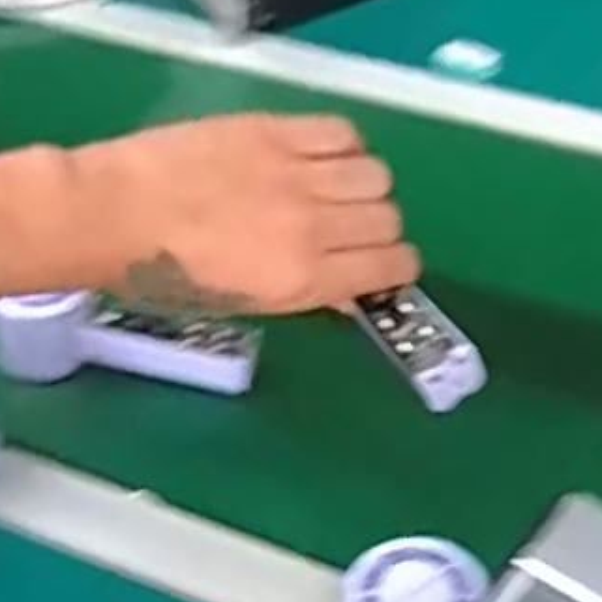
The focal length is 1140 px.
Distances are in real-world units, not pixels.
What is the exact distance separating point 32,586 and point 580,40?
2.806 feet

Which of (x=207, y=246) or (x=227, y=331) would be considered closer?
(x=207, y=246)

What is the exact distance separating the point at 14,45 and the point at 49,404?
465 millimetres

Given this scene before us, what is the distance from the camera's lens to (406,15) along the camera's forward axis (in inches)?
46.71

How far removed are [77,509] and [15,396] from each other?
0.099 meters

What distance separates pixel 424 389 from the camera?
1.590ft

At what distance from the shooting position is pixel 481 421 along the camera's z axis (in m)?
0.637

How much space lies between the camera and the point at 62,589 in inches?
21.67

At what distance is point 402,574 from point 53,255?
198 mm

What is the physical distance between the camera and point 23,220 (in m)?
0.402

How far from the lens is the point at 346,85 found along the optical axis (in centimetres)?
89.8

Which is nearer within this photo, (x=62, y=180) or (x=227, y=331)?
(x=62, y=180)

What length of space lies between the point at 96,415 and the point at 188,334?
73 millimetres

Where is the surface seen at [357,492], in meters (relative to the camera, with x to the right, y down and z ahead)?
(0.032, 0.109, 0.640)

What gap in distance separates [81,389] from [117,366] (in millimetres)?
27

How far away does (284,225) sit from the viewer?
1.480 feet

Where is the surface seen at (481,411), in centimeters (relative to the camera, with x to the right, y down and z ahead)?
(10.0, 6.2, 63.6)

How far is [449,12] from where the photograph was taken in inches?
46.67

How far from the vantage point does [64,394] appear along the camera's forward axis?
64.8 centimetres

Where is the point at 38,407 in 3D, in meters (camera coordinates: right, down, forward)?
(-0.151, 0.062, 0.647)
